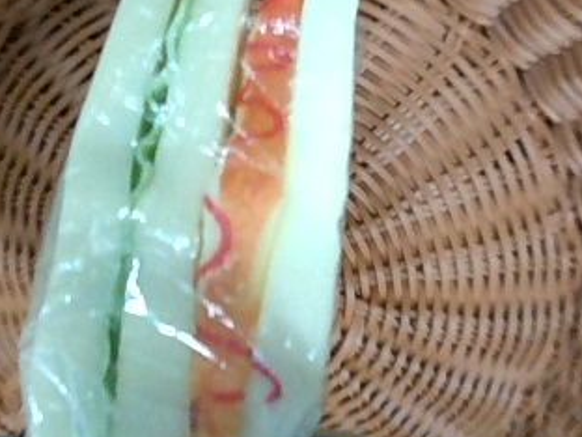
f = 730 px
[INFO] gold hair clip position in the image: not in frame
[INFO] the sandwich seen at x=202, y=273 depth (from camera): 0.13m
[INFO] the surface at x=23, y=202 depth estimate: 0.25m
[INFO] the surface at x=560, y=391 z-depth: 0.24m
